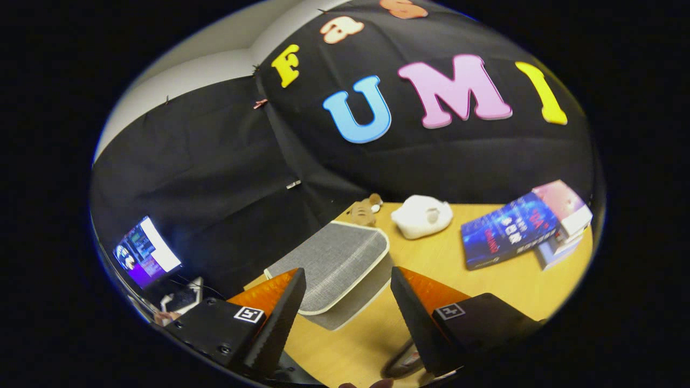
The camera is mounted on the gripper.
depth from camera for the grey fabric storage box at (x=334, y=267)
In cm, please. Looks like 32.2 cm.
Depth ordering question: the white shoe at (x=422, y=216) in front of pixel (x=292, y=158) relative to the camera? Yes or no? Yes
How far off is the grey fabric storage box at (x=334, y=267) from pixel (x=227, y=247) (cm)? Just about 91.1 cm.
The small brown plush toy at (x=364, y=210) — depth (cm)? The depth is 74.1 cm.
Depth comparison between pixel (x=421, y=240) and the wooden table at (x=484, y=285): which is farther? Pixel (x=421, y=240) is further.
